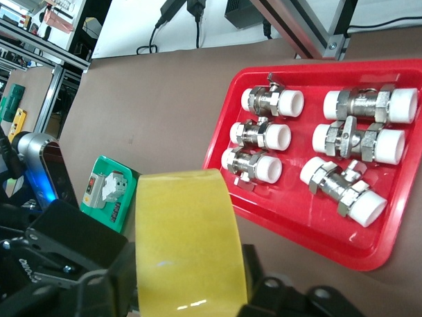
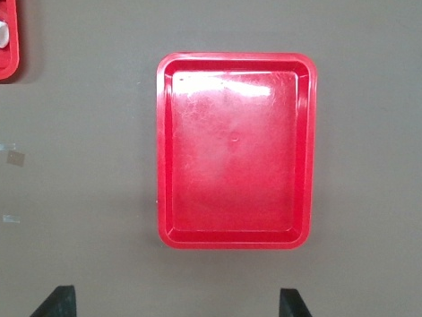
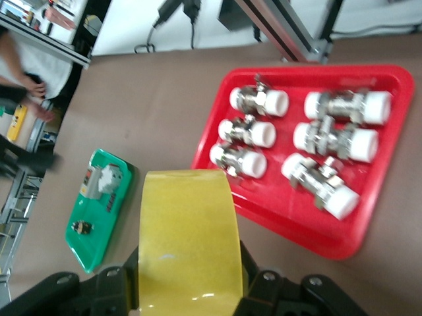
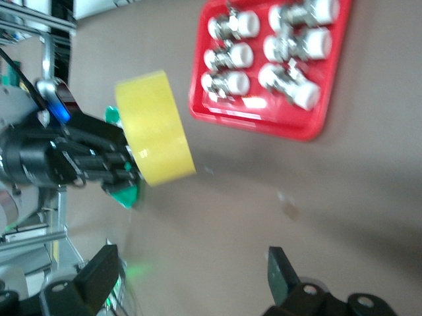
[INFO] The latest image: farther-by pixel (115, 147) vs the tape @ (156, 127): 2in
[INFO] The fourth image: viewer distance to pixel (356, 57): 15in
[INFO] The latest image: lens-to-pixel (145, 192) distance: 33in
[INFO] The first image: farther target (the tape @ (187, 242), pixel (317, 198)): Pixel (317, 198)
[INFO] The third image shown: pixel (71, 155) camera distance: 43in
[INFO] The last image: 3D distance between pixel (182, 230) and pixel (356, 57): 22in
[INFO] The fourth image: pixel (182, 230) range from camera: 28in
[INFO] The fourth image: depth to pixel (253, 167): 21in
